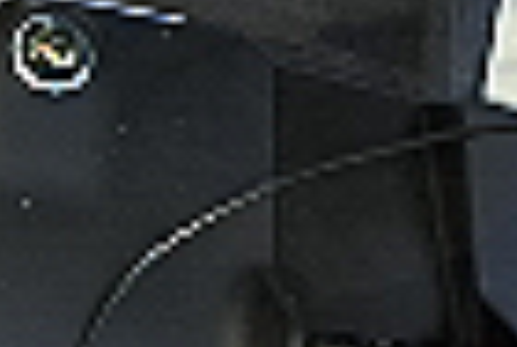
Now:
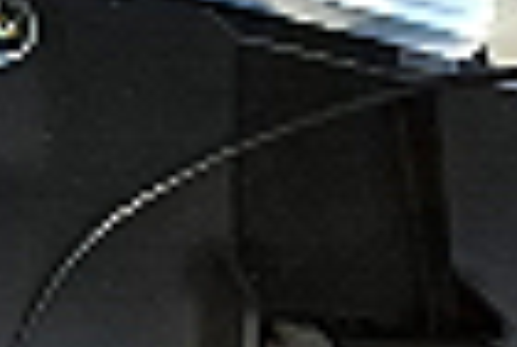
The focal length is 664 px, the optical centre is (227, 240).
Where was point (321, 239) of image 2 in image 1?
[354, 263]
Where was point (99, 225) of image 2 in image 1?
[152, 248]
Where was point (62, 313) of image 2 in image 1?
[119, 332]
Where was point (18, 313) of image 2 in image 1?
[78, 331]
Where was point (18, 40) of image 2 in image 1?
[75, 69]
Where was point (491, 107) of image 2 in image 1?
[514, 138]
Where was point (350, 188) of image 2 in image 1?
[381, 213]
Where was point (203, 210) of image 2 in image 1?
[247, 233]
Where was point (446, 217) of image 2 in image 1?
[474, 243]
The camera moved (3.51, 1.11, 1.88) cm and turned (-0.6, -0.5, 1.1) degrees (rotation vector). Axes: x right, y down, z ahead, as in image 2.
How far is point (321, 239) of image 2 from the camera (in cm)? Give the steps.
Same point in image 1: (354, 263)
Lens distortion: small
Corrected for the turn = (354, 263) rotated by (0.6, 0.5, -1.1) degrees = (360, 254)
Disparity in x = 360 - 321 = 39 px
Pixels from centre = 360 - 227 = 133 px
Depth = (focal length * move right - pixels from centre * move ahead) / disparity = (664 * 3.51 - 133 * 1.88) / 39 = (2330.64 - 250.04) / 39 = 2080.6 / 39 = 53.3 cm
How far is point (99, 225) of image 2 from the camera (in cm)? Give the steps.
Same point in image 1: (152, 248)
Lens distortion: small
Corrected for the turn = (152, 248) rotated by (0.6, 0.5, -1.1) degrees = (158, 242)
Disparity in x = 158 - 99 = 59 px
Pixels from centre = 158 - 227 = -69 px
Depth = (focal length * move right - pixels from centre * move ahead) / disparity = (664 * 3.51 - (-69) * 1.88) / 59 = (2330.64 - (-129.72)) / 59 = 2460.36 / 59 = 41.7 cm
